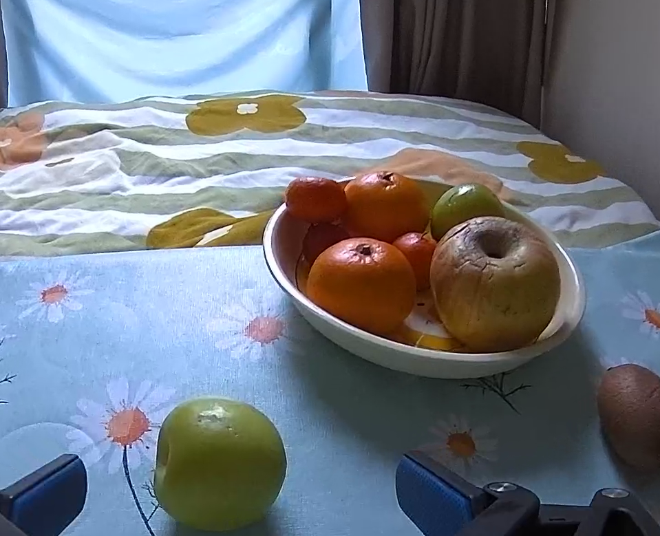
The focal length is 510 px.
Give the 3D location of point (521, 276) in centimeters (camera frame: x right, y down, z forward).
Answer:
(9.5, 0.2, 24.3)

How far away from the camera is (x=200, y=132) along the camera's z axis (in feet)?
3.39

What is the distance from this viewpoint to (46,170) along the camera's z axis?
882 mm

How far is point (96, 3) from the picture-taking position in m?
1.30

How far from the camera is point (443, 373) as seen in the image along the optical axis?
24.3 cm

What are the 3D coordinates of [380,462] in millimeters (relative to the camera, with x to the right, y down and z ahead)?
(25, 87, 220)

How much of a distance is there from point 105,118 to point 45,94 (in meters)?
0.58

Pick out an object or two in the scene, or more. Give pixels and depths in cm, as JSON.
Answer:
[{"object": "flowered striped quilt", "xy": [45, 176], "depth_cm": 87.1}, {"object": "kiwi", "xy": [641, 417], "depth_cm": 21.3}, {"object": "loose green apple", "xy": [220, 462], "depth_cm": 16.8}, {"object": "large yellow-brown apple", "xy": [495, 283], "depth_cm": 24.3}, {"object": "cream bowl", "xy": [569, 310], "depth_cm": 27.6}, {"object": "blue daisy tablecloth", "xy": [86, 334], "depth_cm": 27.4}]

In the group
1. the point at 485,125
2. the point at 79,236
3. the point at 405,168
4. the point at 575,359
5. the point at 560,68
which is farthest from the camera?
the point at 560,68

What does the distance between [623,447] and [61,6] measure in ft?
5.50

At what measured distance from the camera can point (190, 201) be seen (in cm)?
80.7

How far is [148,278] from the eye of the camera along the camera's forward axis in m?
0.32

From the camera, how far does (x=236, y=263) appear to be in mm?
341

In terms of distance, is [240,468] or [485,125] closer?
[240,468]

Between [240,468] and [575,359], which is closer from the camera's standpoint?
[240,468]

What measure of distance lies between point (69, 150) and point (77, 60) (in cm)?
60.9

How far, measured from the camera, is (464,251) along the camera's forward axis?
257 mm

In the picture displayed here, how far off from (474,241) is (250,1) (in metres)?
1.43
